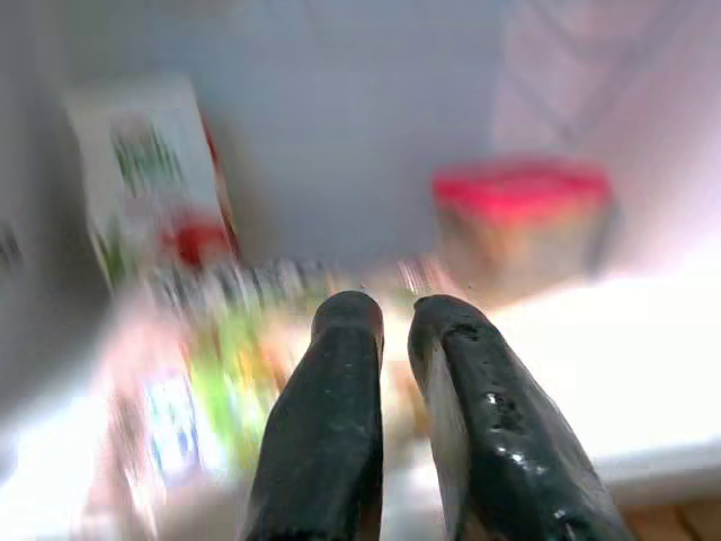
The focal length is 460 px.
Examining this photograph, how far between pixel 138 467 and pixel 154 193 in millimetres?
150

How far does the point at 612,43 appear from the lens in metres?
0.246

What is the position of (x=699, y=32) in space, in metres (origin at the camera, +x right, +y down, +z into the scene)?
(0.150, -0.103, 0.200)

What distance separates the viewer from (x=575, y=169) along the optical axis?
284 mm

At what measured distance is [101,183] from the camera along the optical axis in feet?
0.818

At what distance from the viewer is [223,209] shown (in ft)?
0.942

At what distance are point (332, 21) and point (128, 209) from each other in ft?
0.564

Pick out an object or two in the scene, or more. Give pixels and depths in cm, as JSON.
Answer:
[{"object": "red lid", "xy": [522, 191], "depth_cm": 28.2}]

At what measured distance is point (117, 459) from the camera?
0.166 metres

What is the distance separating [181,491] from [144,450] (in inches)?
0.84

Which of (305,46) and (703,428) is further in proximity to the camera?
(305,46)

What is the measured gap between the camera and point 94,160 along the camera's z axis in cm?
24.9

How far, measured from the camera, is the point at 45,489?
0.162 meters

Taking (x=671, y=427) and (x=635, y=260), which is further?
(x=635, y=260)

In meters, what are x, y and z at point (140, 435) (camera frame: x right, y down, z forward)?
(-0.080, 0.063, 0.167)

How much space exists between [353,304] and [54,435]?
0.161 metres

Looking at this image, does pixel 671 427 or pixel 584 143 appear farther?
pixel 584 143

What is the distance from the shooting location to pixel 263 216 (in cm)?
32.5
